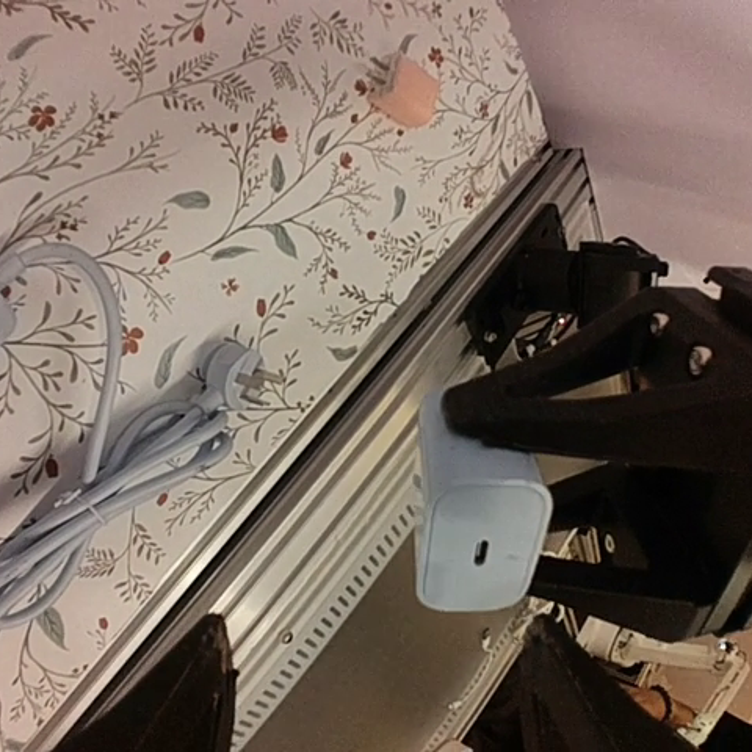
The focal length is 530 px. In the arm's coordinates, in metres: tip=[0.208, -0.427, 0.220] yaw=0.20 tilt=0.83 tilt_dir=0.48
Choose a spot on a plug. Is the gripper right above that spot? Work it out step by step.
Plug: at (481, 522)
Going straight down, the gripper lands at: (64, 406)
Offset right in the image: about 0.029 m
Offset up in the image: about 0.018 m (measured in the arm's xy plane; from this camera angle, the point appears below the landing spot)
Image right, in the arm's axes = (cos(yaw), sin(yaw)) = (cos(0.20), sin(0.20)) = (0.980, 0.199)
Image up, in the arm's axes = (-sin(yaw), cos(yaw)) = (-0.199, 0.980)
Move = offset right * image right + offset up * image up = 0.029 * (0.980, 0.199) + 0.018 * (-0.199, 0.980) = (0.025, 0.023) m
Goal = tip + move = (0.208, -0.427) + (0.025, 0.023) = (0.233, -0.404) m
Length of the move = sqrt(0.025^2 + 0.023^2) = 0.034 m
Lined up (within 0.02 m)? 0.034 >= 0.02, so no
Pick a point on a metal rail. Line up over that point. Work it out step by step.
Metal rail: at (350, 519)
Going straight down, the gripper lands at: (64, 406)
Offset right in the image: about 0.195 m
Offset up in the image: about -0.130 m
Image right, in the arm's axes = (cos(yaw), sin(yaw)) = (cos(0.20), sin(0.20)) = (0.980, 0.199)
Image up, in the arm's axes = (-sin(yaw), cos(yaw)) = (-0.199, 0.980)
Move = offset right * image right + offset up * image up = 0.195 * (0.980, 0.199) + (-0.130) * (-0.199, 0.980) = (0.217, -0.089) m
Goal = tip + move = (0.208, -0.427) + (0.217, -0.089) = (0.425, -0.516) m
Length of the move = sqrt(0.217^2 + (-0.089)^2) = 0.235 m
Lined up before the move (within 0.02 m)? 0.235 >= 0.02, so no
